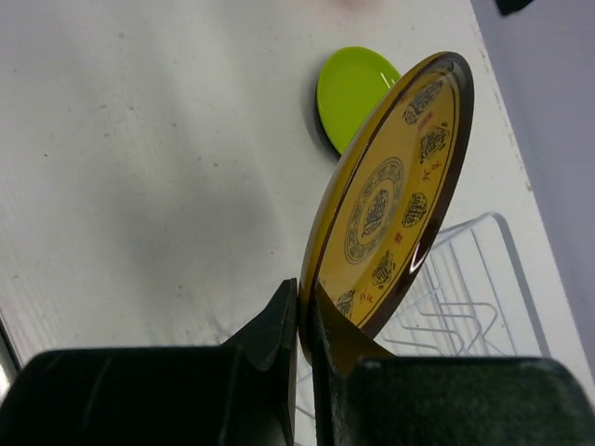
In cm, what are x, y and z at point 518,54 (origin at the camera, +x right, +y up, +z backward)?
(34.6, 28.3, -58.6)

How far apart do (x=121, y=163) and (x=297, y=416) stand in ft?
0.893

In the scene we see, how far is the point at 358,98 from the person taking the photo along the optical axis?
0.425 metres

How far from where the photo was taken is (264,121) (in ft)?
1.221

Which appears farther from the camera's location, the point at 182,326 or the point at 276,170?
the point at 276,170

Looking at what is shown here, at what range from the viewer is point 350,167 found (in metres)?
0.119

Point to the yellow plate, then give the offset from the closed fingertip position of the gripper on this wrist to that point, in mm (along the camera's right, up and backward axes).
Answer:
(386, 200), offset (43, 33, -39)

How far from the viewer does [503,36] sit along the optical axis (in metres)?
0.595

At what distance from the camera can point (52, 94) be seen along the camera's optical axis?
0.924 feet

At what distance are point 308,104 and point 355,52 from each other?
3.44 inches

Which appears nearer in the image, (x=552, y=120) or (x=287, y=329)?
(x=287, y=329)

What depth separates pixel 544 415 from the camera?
0.030 metres

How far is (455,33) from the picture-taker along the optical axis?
55.3cm

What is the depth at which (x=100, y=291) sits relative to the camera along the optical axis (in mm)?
282

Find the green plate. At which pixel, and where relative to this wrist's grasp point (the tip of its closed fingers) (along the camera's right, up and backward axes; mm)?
(353, 88), offset (58, 180, -273)

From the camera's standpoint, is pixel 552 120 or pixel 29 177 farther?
pixel 552 120

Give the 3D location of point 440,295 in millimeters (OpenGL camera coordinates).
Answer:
(174, -87, -470)

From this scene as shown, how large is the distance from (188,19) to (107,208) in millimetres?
196

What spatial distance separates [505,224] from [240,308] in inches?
10.74
